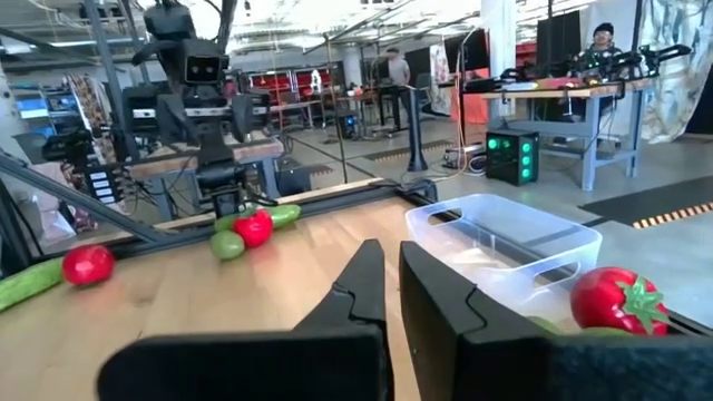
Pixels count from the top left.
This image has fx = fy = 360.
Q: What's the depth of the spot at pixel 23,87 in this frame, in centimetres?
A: 428.1 cm
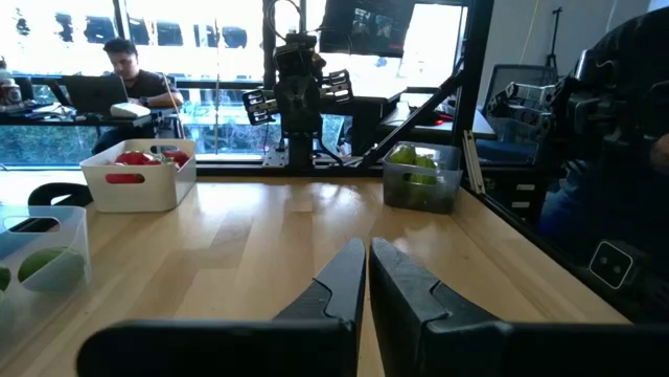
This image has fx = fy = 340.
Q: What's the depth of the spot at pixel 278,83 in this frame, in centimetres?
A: 56.3 cm
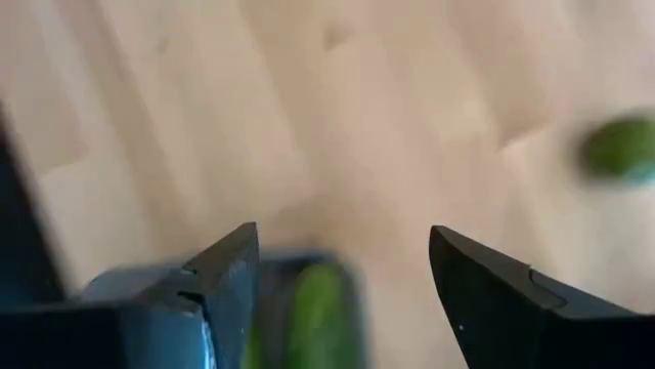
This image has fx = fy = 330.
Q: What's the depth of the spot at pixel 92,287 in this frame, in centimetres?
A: 25.0 cm
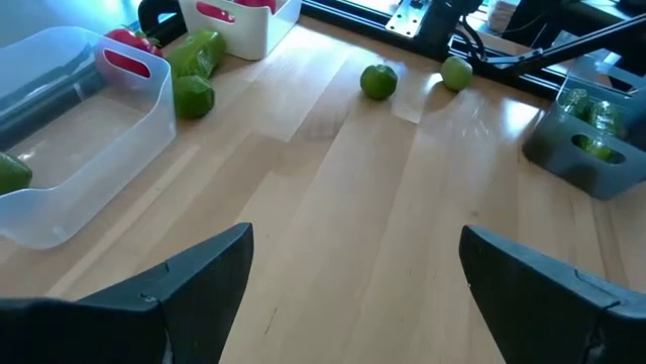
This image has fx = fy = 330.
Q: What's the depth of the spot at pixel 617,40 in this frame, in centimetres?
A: 46.8 cm
